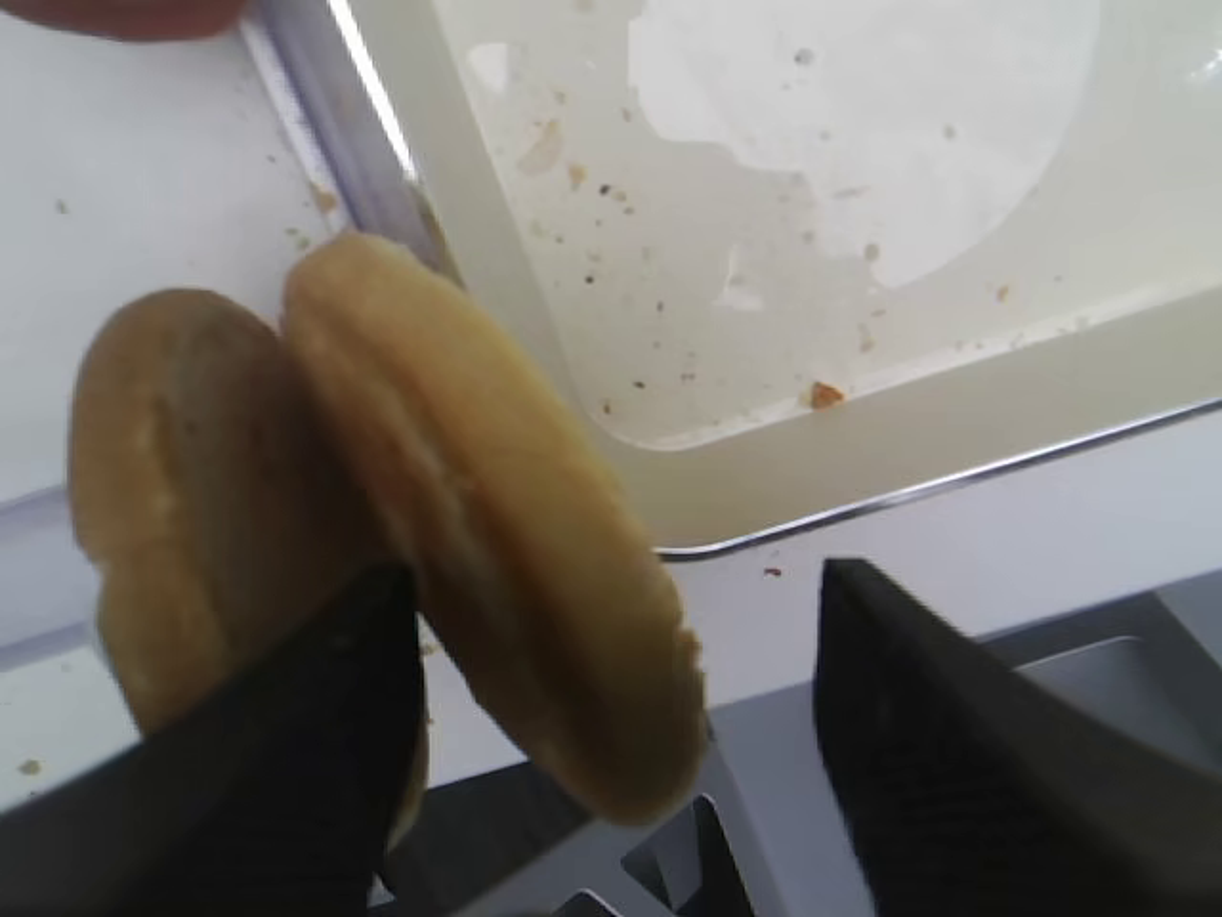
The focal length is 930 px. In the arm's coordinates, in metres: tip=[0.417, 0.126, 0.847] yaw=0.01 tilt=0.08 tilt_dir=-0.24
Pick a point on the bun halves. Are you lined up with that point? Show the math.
Bun halves: at (480, 572)
Going straight down, the gripper lands at: (621, 630)
Error right in the image ≈ -0.017 m
Error up in the image ≈ 0.017 m
Image right, in the arm's axes = (cos(yaw), sin(yaw)) = (cos(0.01), sin(0.01)) = (1.000, 0.010)
Image up, in the arm's axes = (-sin(yaw), cos(yaw)) = (-0.010, 1.000)
Move = error right · image right + error up · image up = -0.017 · (1.000, 0.010) + 0.017 · (-0.010, 1.000) = (-0.017, 0.017) m
Goal = tip + move = (0.417, 0.126) + (-0.017, 0.017) = (0.400, 0.143) m
Length of the move = √((-0.017)² + 0.017²) = 0.024 m
Lined up (within 0.02 m)? 0.024 ≥ 0.02, so no
